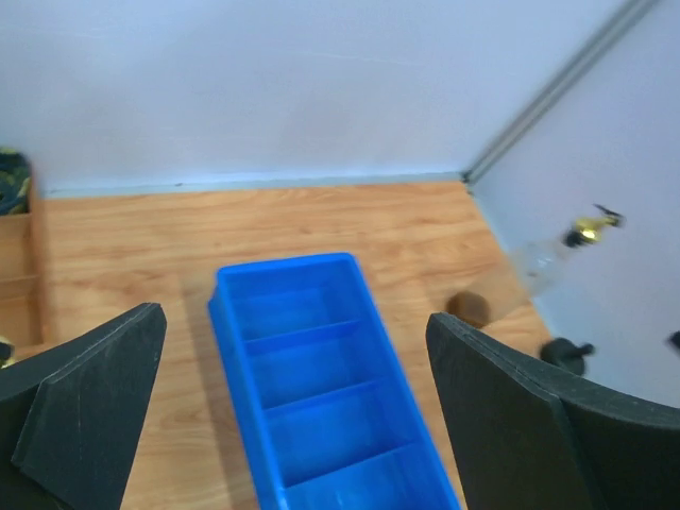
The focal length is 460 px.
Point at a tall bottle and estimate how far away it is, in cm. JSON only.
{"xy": [526, 273], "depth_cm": 60.2}
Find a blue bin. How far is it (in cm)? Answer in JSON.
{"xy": [338, 445], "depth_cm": 57.2}
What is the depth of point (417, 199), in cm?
87.0
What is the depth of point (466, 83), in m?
0.73
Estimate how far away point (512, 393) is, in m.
0.09
